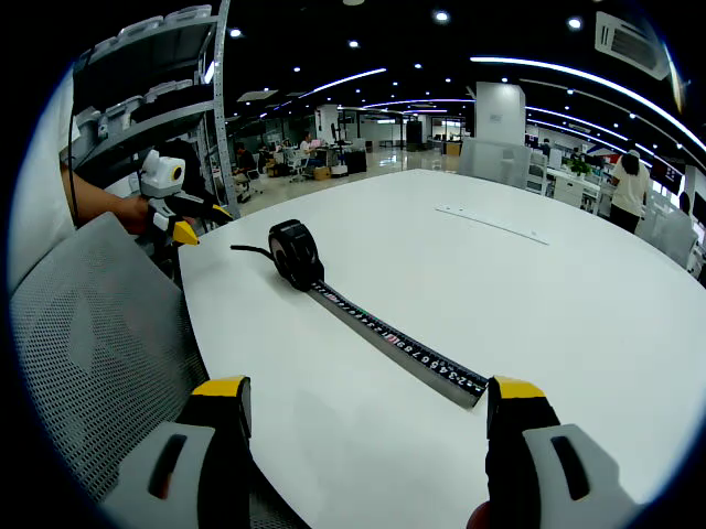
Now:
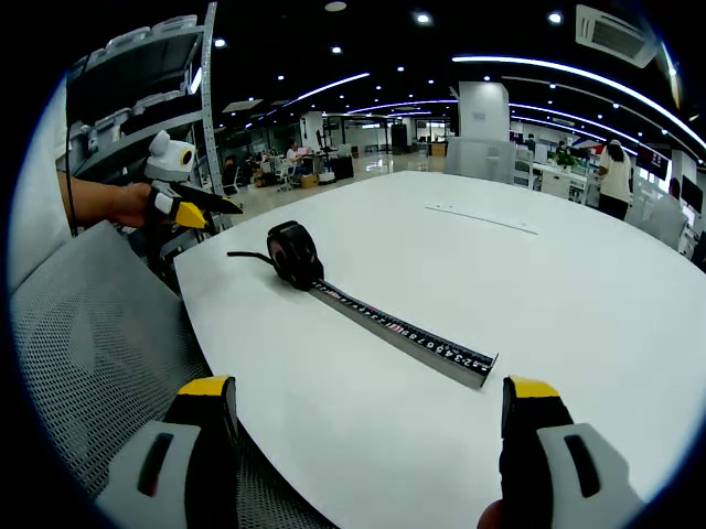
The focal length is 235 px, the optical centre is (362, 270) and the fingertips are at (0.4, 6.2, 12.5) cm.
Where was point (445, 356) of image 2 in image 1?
[439, 372]
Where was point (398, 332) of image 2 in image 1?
[394, 343]
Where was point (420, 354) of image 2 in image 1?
[415, 368]
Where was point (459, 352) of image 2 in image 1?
[454, 369]
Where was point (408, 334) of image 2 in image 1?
[404, 346]
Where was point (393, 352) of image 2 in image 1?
[387, 363]
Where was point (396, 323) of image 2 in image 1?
[393, 333]
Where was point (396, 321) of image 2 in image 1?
[393, 331]
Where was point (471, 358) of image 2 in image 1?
[465, 377]
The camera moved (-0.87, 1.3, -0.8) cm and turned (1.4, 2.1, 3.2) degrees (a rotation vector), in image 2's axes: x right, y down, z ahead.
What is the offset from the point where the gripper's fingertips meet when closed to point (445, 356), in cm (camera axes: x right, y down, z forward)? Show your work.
Match in image 1: (439, 372)
Lens distortion: too large to triangulate
Depth by eye ≈ 19.0 cm
Right of the camera ≈ 7.4 cm
Down from the camera ≈ 7.7 cm
From the fingertips = (right, down, depth) - fingertips = (7.4, 7.7, 19.0) - (0.4, 6.2, 12.5) = (7.0, 1.5, 6.5) cm
Is that point where the fingertips would close? no
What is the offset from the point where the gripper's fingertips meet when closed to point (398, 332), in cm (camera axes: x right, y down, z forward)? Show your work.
Match in image 1: (394, 343)
Lens distortion: too large to triangulate
Depth by eye ≈ 22.6 cm
Right of the camera ≈ 3.6 cm
Down from the camera ≈ 6.1 cm
From the fingertips = (right, down, depth) - fingertips = (3.6, 6.1, 22.6) - (0.4, 6.2, 12.5) = (3.2, -0.1, 10.1) cm
Is that point where the fingertips would close? no
